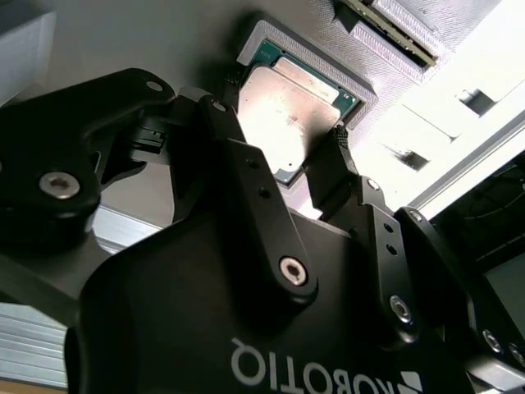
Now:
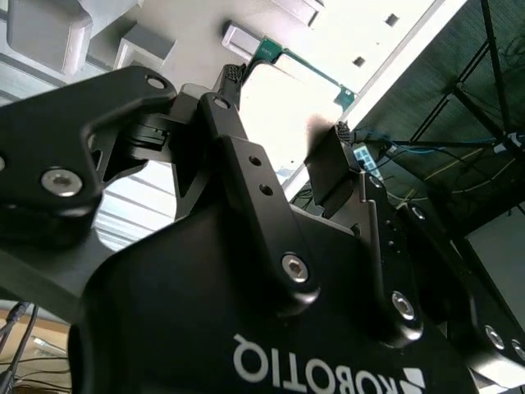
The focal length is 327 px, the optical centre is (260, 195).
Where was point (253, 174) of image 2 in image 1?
moved
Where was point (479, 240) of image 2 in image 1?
[498, 278]
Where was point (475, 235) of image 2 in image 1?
[494, 273]
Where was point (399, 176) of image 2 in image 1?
hidden
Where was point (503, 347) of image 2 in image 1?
on the gripper
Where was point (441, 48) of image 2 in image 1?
hidden
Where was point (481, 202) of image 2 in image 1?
[494, 230]
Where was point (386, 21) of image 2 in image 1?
[467, 108]
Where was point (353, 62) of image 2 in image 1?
[404, 165]
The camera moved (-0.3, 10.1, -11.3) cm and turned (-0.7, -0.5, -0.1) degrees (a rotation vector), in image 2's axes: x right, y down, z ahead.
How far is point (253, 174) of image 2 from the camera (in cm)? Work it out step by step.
Match in image 1: it moved, so can't triangulate
Depth by eye ~ 8.7 cm
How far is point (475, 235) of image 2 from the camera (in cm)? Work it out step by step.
Match in image 1: (494, 273)
Lens distortion: small
Corrected for the turn = (494, 273) rotated by (0.7, 0.5, 0.1) degrees = (498, 270)
Shift in y = 270 - 235 = 35 px
Pixels from centre = 270 - 195 = 75 px
Depth = (focal length * move down - pixels from centre * move ahead) / shift = (327 * 10.1 - 75 * (-11.3)) / 35 = (3302.7 - (-847.5)) / 35 = 4150.2 / 35 = 118.6 cm
